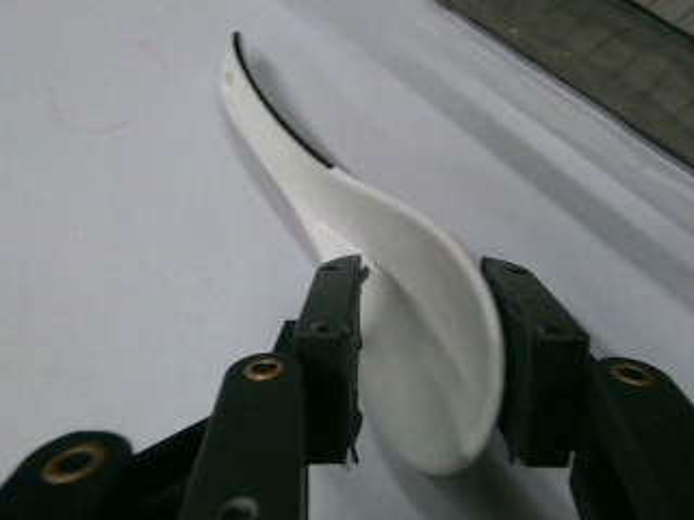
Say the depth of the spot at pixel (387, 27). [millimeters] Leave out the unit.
151
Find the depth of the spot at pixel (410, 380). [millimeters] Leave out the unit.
88
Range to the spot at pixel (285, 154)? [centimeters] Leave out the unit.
13.2
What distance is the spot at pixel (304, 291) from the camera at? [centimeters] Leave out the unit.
11.7
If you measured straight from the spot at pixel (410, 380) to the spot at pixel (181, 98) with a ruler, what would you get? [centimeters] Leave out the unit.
11.7
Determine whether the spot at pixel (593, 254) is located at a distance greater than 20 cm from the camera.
no
